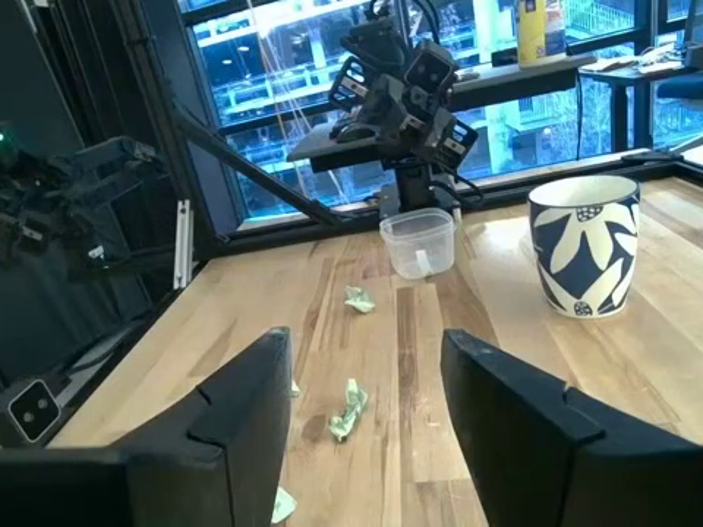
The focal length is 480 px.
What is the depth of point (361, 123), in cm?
59.5
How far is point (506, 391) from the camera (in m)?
0.075
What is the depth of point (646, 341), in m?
0.361
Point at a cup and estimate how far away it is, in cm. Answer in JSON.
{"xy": [585, 207], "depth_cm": 36.6}
